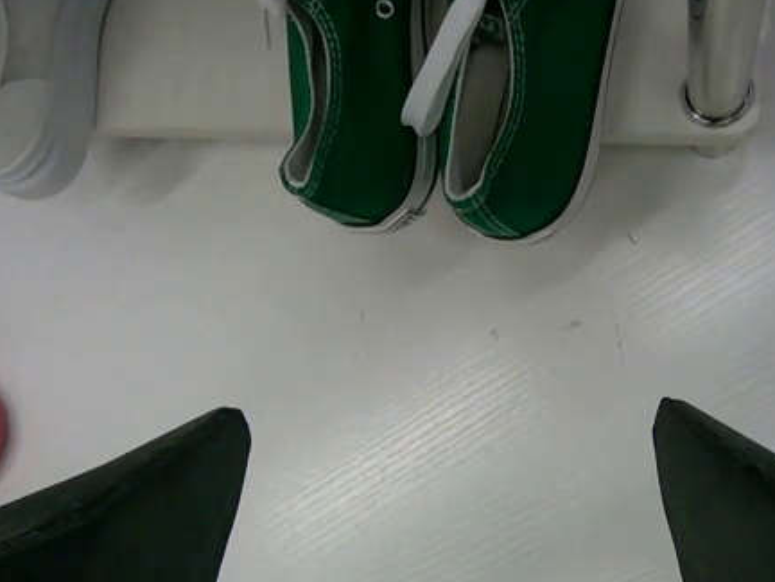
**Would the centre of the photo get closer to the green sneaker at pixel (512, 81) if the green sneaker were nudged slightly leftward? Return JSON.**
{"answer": "yes"}

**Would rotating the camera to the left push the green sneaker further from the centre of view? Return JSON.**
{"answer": "yes"}

